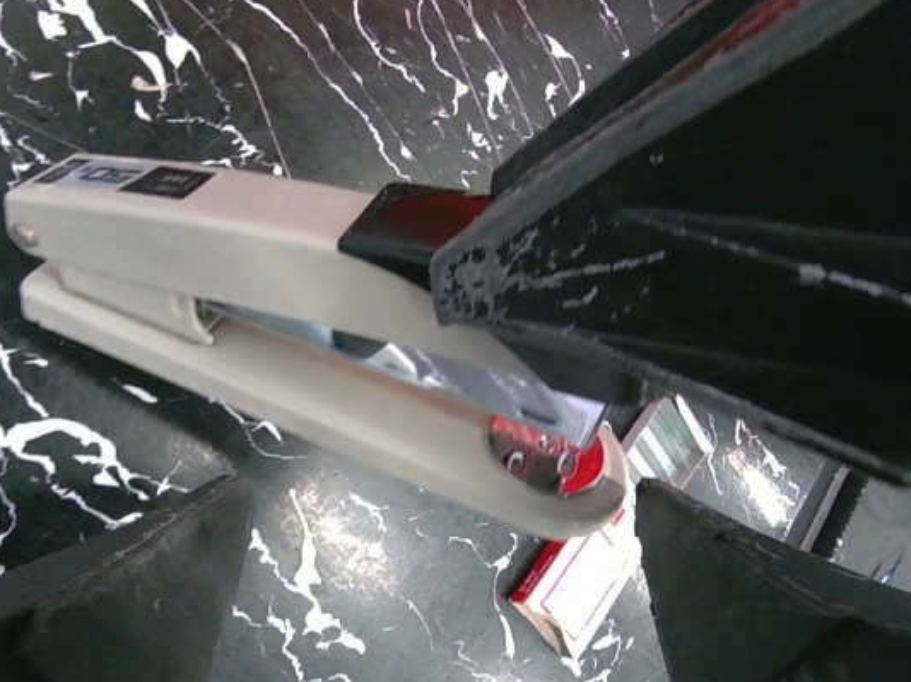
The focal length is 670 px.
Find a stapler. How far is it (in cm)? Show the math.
Location: (226, 281)
Edge pixels: (45, 172), (606, 407)
Size in the image = sqrt((606 - 45)**2 + (407 - 172)**2) = 608 px
Physical size ~ 13.3 cm
Depth = focal length * physical size / size in the image = 670 * 13.3 / 608 = 14.7 cm
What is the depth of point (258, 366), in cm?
15.3
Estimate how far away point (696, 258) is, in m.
0.09
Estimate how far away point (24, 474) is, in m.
0.18
